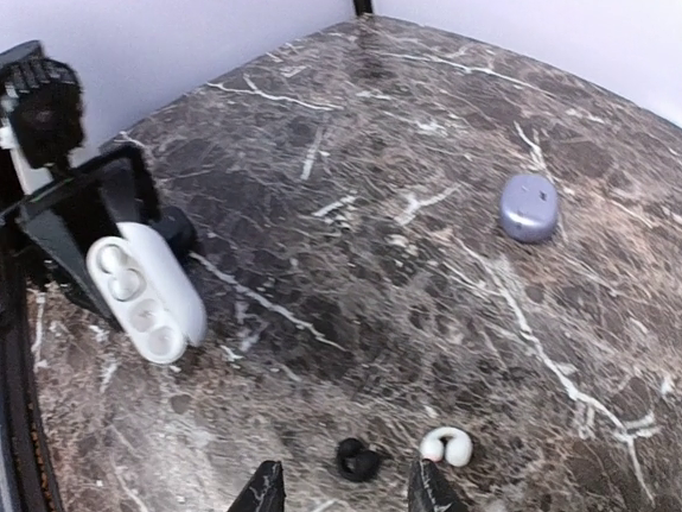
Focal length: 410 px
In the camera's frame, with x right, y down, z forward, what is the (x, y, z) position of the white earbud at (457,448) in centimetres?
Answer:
(6.1, 9.5, 20.0)
